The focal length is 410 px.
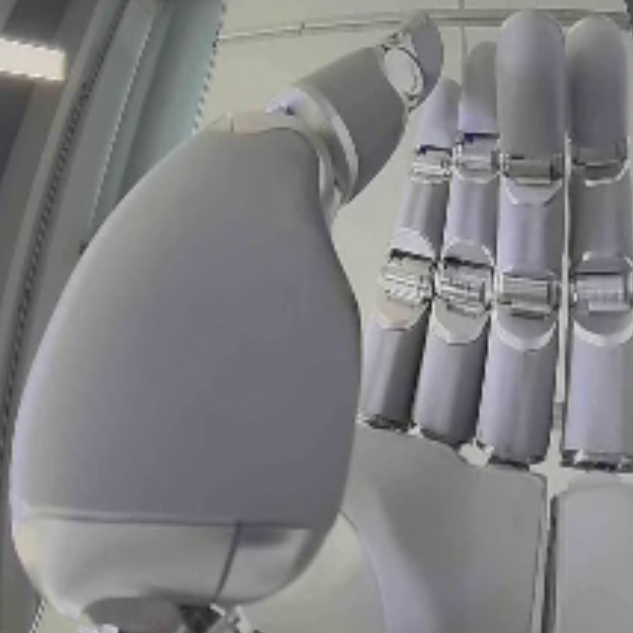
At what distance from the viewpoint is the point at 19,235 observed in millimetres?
1182

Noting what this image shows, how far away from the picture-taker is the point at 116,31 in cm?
153.7

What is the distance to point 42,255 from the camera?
1330 mm

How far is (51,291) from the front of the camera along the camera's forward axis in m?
1.37

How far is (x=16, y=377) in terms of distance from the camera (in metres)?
1.23

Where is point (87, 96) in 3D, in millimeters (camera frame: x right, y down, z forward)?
(-1009, -710, 1471)

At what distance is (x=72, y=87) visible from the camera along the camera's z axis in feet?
4.40

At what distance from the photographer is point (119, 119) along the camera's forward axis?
168.4 cm

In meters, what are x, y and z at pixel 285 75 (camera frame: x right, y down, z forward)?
(-0.101, -0.591, 1.146)

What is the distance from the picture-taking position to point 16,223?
46.93 inches

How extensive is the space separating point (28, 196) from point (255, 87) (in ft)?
2.89

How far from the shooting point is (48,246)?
1.34m

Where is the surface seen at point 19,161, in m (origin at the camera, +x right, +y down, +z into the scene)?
(-1.138, -0.406, 1.249)
